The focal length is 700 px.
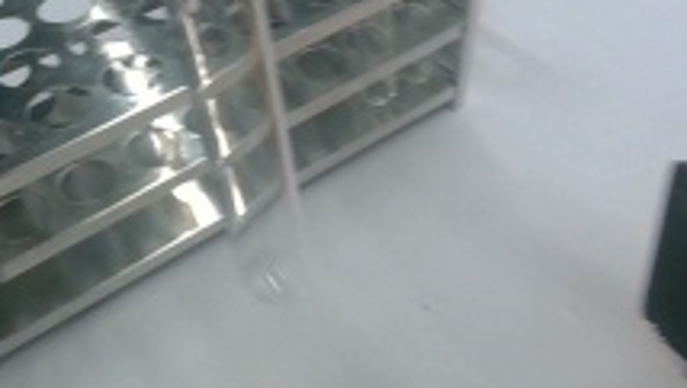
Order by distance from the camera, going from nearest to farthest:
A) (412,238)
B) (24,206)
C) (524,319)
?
1. (24,206)
2. (524,319)
3. (412,238)

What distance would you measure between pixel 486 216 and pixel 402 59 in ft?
0.213

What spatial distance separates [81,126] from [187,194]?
5.9cm

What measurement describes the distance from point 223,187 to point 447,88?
106 mm

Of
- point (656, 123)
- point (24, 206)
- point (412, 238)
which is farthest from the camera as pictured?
point (656, 123)

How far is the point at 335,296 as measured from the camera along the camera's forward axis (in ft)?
0.770

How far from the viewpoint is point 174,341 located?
0.727ft

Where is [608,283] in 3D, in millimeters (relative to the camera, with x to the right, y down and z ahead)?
(87, 30, 240)

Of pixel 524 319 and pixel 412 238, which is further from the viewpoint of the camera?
pixel 412 238

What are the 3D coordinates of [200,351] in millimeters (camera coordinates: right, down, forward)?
(-46, 50, 220)

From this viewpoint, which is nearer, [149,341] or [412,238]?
[149,341]

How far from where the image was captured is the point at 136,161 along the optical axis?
0.218 m

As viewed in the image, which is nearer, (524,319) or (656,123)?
(524,319)

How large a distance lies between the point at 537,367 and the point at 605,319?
30mm

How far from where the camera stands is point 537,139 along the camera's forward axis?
0.289 meters

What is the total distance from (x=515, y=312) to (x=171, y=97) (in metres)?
0.129

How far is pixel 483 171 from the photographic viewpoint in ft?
0.903

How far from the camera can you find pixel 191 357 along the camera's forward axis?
218 mm

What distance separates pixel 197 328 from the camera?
22.5 cm

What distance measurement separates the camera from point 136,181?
21.3 centimetres

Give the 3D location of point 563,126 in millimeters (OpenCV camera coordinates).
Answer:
(88, -27, 294)

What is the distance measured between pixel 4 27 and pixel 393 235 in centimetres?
14.9

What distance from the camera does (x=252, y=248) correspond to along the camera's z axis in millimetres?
246
